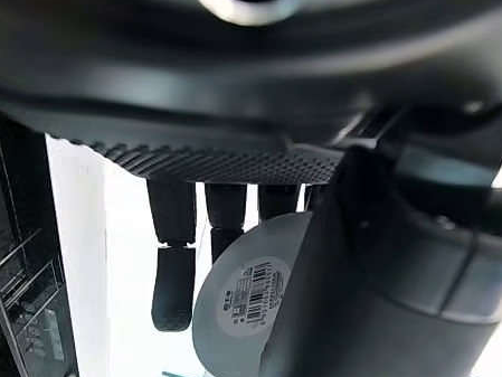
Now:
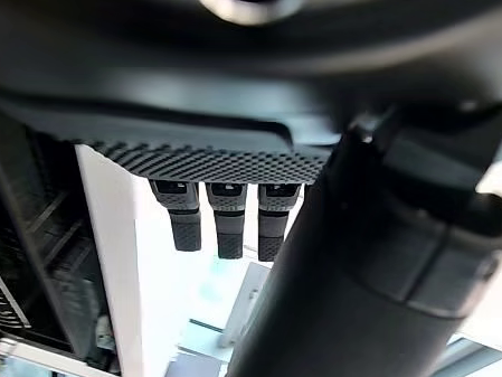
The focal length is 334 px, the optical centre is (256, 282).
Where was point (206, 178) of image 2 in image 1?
on the gripper
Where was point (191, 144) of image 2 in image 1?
on the gripper
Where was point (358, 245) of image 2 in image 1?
on the gripper
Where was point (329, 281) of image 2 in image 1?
on the gripper
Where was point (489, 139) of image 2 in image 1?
on the gripper
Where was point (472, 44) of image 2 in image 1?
on the gripper
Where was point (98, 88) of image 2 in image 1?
on the gripper
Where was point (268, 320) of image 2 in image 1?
on the gripper
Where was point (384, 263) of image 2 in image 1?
on the gripper
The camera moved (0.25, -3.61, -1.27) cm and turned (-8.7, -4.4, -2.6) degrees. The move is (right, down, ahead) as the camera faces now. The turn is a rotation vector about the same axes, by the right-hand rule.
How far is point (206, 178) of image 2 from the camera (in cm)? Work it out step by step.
In image 1: it moves with the camera, so can't triangulate
Depth ≈ 9.8 cm
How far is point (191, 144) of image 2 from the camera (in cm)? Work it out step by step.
In image 1: it moves with the camera, so can't triangulate
Depth ≈ 6.2 cm
